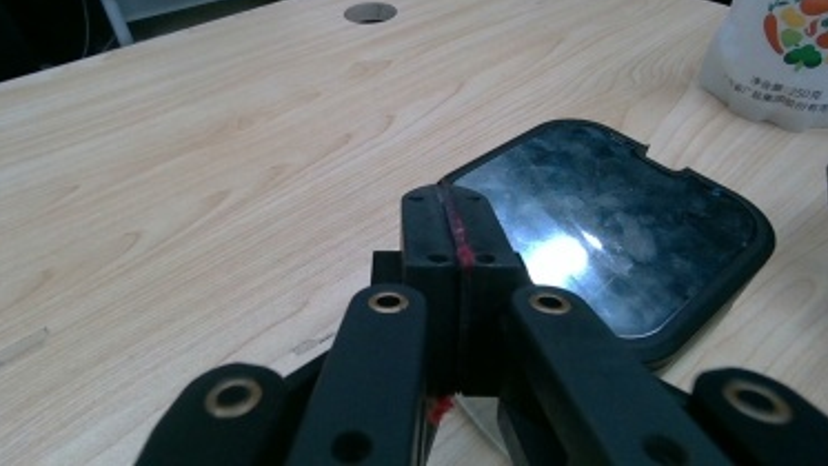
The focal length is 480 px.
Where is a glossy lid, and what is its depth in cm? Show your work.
Pixel: (609, 234)
Edge pixels: (507, 144), (725, 301)
Size in the image = √((725 − 507)² + (301 − 144)²) = 269 px
Real size ≈ 7.5 cm
Depth = focal length × real size / size in the image = 480 × 7.5 / 269 = 13.4 cm
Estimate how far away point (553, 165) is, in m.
0.153
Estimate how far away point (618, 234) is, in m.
0.132
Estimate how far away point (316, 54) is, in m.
0.390
